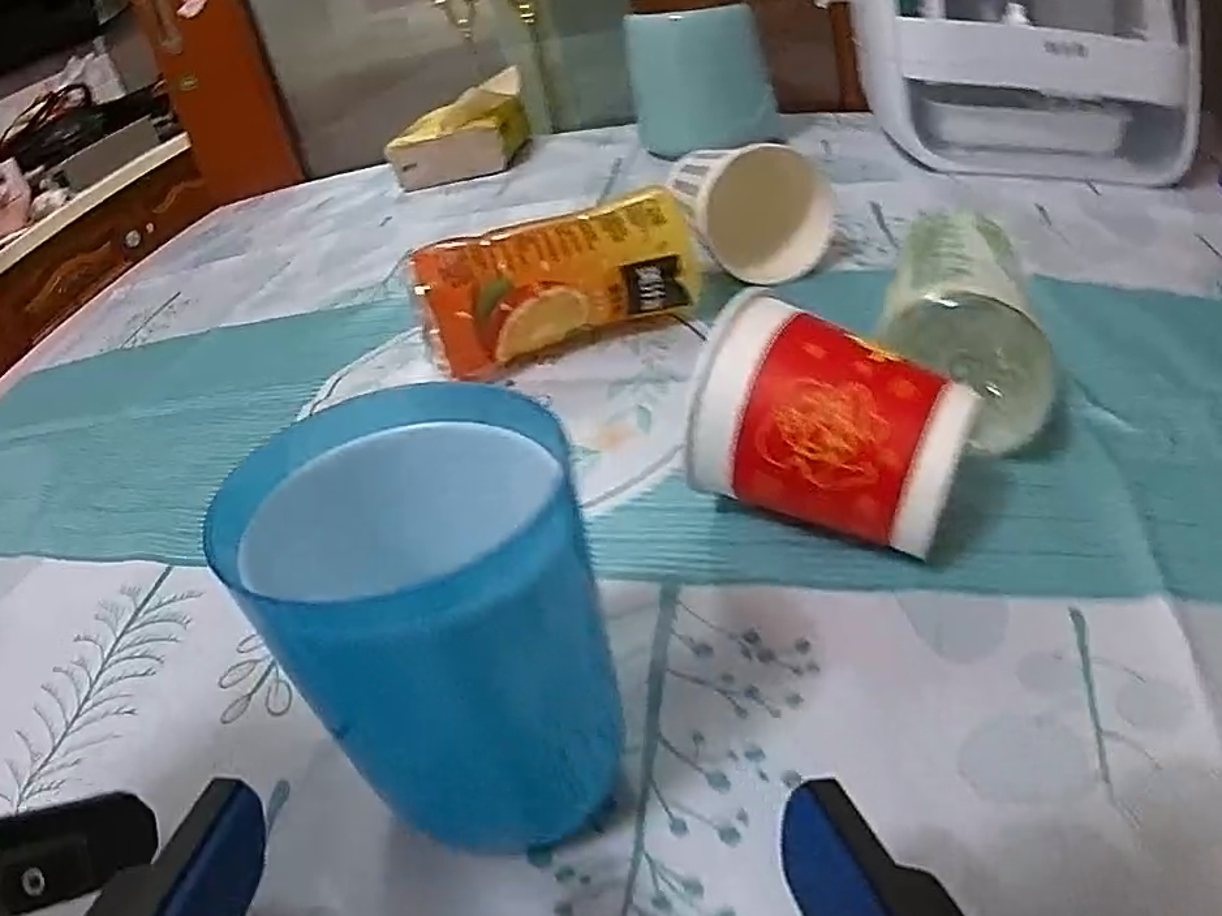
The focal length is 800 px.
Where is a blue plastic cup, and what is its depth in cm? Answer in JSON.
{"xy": [431, 626], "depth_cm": 12.4}
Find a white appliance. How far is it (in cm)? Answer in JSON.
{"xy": [1028, 51], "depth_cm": 34.8}
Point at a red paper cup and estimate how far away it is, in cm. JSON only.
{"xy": [833, 429], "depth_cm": 20.2}
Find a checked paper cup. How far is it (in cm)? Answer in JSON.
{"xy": [756, 210], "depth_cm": 35.4}
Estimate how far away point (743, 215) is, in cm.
35.3
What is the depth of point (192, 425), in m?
0.41
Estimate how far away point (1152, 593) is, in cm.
18.8
